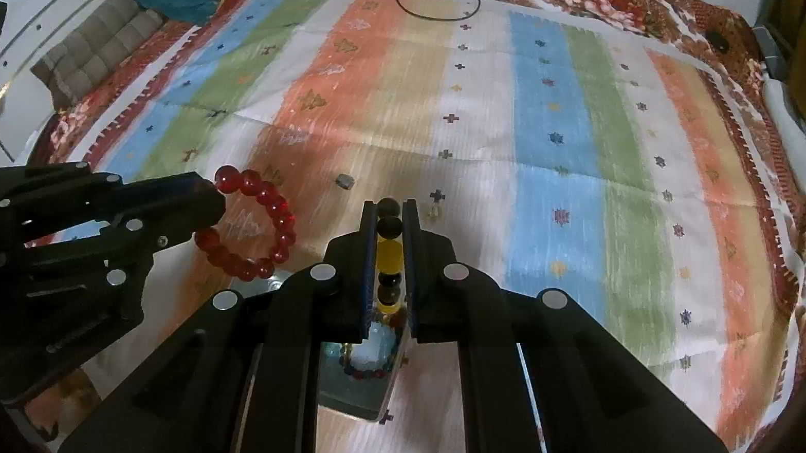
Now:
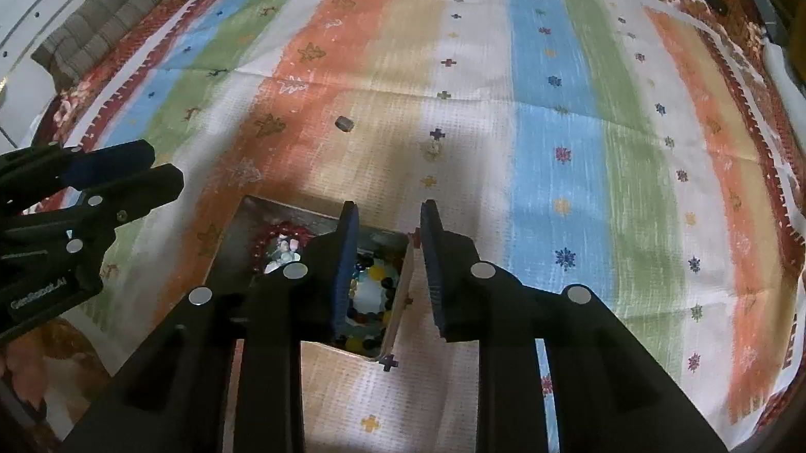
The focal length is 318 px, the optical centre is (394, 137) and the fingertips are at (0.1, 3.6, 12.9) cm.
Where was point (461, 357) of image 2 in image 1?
[452, 416]
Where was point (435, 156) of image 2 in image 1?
[435, 219]
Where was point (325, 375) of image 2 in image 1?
[323, 427]
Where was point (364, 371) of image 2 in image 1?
[360, 424]
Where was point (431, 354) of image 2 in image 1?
[425, 411]
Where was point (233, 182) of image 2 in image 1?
[231, 235]
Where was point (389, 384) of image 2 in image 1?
[384, 436]
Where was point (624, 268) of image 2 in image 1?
[615, 327]
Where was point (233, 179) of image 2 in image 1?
[231, 232]
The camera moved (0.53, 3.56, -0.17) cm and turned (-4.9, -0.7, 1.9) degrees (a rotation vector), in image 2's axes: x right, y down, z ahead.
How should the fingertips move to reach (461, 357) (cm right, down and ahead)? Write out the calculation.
Match in image 1: (452, 416)
Lens distortion: too large to triangulate
Depth by eye ≈ 20.1 cm
Right of the camera ≈ 5.3 cm
Down from the camera ≈ 17.4 cm
From the fingertips = (right, down, depth) − fingertips = (5.3, 17.4, 20.1) − (0.1, 3.6, 12.9) = (5.2, 13.8, 7.2) cm
Between the fingers? no
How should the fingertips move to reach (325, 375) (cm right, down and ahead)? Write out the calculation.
Match in image 1: (323, 427)
Lens distortion: too large to triangulate
Depth by eye ≈ 19.5 cm
Right of the camera ≈ -5.5 cm
Down from the camera ≈ 19.0 cm
From the fingertips = (right, down, depth) − fingertips = (-5.5, 19.0, 19.5) − (0.1, 3.6, 12.9) = (-5.6, 15.4, 6.6) cm
Between the fingers? no
